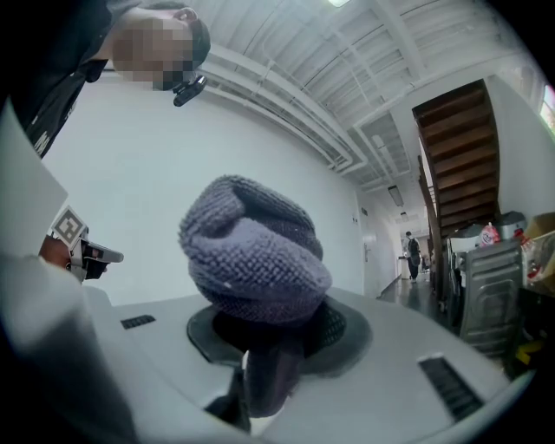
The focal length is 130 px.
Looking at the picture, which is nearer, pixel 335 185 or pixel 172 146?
pixel 172 146

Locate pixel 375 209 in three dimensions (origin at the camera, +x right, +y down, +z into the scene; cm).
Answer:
(252.9, -30.5, 297.5)

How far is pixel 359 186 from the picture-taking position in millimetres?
2489

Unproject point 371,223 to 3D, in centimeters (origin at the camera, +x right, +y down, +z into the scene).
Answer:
(201.3, 5.0, 251.8)

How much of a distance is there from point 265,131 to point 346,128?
3.545 ft

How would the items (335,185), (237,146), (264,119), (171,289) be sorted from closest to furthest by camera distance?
(171,289) < (237,146) < (264,119) < (335,185)

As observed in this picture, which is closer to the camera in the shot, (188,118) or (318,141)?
(188,118)

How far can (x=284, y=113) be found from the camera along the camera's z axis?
135.1 cm

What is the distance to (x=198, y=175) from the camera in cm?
80.1

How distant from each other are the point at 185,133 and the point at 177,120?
0.170 metres

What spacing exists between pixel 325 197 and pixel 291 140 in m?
0.844

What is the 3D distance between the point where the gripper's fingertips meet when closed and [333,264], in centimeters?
153.9

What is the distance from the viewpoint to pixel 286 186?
49.56 inches

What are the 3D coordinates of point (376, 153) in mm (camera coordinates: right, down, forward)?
(1410, -976, 1516)

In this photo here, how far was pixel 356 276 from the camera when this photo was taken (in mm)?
1721

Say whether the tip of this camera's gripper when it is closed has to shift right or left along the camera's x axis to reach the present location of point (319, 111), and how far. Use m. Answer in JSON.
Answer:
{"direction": "right", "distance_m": 0.407}

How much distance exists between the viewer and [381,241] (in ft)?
9.258

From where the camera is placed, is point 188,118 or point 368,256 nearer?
point 188,118

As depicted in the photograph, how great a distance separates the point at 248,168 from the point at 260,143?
1.213 feet

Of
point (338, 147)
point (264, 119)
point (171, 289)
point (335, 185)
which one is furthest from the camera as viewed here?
point (335, 185)

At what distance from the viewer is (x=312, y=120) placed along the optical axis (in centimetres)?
118.6

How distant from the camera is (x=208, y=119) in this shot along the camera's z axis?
911mm

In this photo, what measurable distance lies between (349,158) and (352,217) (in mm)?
926

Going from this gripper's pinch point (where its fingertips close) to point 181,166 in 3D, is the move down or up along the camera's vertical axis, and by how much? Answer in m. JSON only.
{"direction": "up", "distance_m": 0.434}

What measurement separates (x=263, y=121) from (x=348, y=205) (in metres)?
1.723

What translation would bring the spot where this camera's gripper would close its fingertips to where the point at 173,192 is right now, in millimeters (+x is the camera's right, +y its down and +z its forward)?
(-668, -232, 584)

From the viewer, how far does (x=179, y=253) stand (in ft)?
2.126
